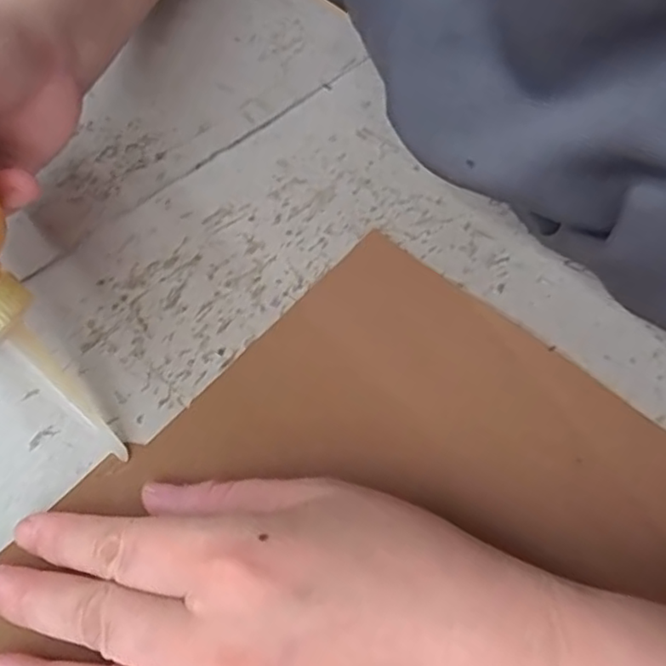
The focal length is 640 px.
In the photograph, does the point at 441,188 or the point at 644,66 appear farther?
the point at 441,188

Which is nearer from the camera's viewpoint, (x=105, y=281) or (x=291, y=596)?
(x=291, y=596)

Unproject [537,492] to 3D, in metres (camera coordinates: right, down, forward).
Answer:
(0.068, 0.054, 0.231)

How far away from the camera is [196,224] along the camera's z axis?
277 mm

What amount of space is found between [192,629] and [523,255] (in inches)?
7.67

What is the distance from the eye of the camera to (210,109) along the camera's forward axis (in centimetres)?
30.8

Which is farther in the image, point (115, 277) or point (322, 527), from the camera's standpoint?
point (115, 277)

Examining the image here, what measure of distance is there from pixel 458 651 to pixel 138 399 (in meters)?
0.14

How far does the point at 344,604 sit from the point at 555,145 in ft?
0.51

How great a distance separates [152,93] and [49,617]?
244 mm

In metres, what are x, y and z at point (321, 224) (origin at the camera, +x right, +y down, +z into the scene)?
(-0.006, -0.048, 0.281)

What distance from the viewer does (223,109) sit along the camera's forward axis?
309 mm

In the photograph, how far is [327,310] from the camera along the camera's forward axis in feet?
0.85

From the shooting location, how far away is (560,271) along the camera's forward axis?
0.905 ft

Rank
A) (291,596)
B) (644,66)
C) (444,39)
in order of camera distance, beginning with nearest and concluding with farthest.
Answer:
(291,596)
(644,66)
(444,39)

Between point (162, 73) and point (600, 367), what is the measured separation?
249 millimetres

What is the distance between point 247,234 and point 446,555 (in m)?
0.16

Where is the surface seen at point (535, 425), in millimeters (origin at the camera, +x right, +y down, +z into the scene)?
(71, 33, 243)

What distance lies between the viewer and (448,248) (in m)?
0.28

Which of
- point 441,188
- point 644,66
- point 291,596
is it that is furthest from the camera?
point 441,188

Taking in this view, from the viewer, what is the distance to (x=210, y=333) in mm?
253

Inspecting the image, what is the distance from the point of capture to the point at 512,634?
166 mm

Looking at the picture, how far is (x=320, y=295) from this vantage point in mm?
263
